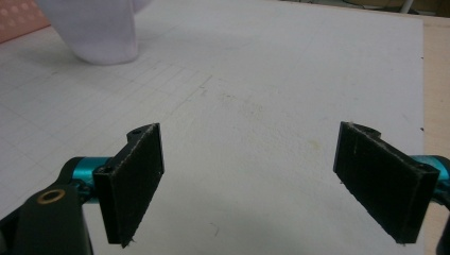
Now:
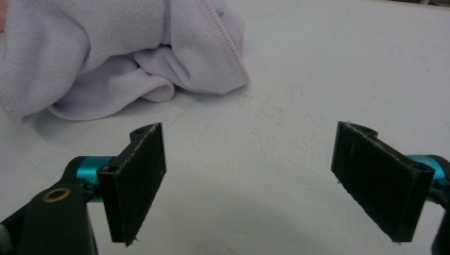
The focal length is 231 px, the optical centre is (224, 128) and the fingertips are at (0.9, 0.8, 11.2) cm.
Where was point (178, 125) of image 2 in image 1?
[168, 123]
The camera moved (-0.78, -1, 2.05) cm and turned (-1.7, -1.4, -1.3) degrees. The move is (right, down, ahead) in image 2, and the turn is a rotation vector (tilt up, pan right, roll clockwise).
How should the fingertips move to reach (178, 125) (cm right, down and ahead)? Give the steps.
In image 1: (168, 123)
Lens distortion: small, but there's too little parallax to triangulate reliably
Depth by eye ~ 18.6 cm
Right of the camera = (x - centre x) * depth / focal length = (178 - 224) * 18.6 / 231 = -3.7 cm
Down from the camera = (y - centre y) * depth / focal length = (125 - 128) * 18.6 / 231 = -0.2 cm
Offset = (right, down, depth) - fingertips = (-3.7, -0.2, 18.6) - (0.9, 0.8, 11.2) = (-4.6, -1.0, 7.4) cm
Would closing now pinch that exact spot? no
